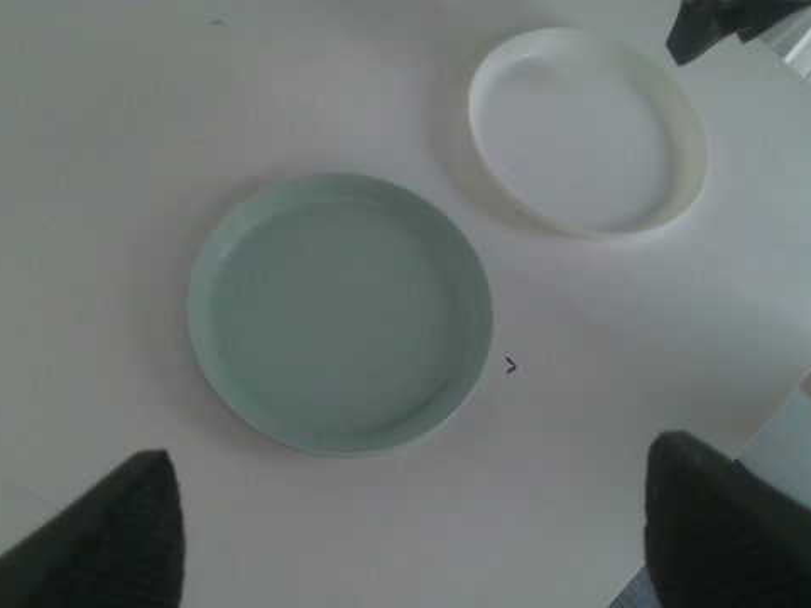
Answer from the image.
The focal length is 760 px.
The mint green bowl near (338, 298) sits 383 mm from the gripper's fingertips.
